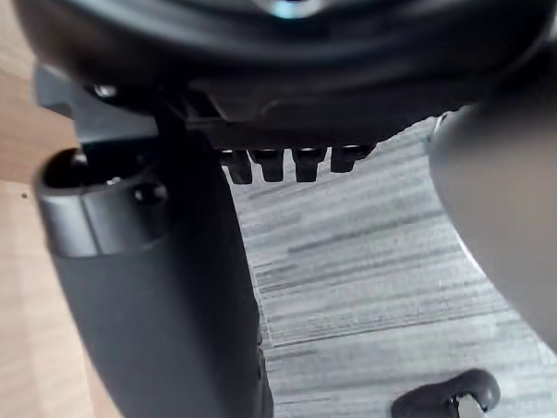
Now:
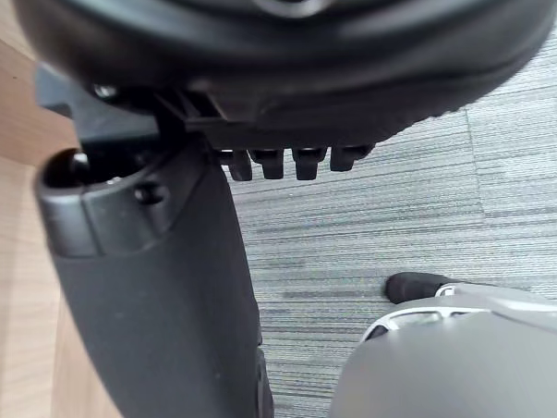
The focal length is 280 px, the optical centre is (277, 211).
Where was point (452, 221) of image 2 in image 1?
hidden
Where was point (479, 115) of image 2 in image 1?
hidden
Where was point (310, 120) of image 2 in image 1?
on the gripper
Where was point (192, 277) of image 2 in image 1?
on the gripper
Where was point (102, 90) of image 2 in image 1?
on the gripper
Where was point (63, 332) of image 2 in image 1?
hidden
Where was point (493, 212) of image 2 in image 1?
hidden
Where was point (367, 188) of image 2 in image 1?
hidden
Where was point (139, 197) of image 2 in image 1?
on the gripper
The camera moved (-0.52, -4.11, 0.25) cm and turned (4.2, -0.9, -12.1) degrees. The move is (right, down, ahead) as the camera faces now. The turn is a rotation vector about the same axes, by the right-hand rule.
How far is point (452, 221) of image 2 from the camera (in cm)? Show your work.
Match in image 1: hidden, so can't triangulate
Depth by eye ~ 51.9 cm
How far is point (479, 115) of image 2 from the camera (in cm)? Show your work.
Match in image 1: hidden, so can't triangulate
Depth by eye ~ 54.0 cm
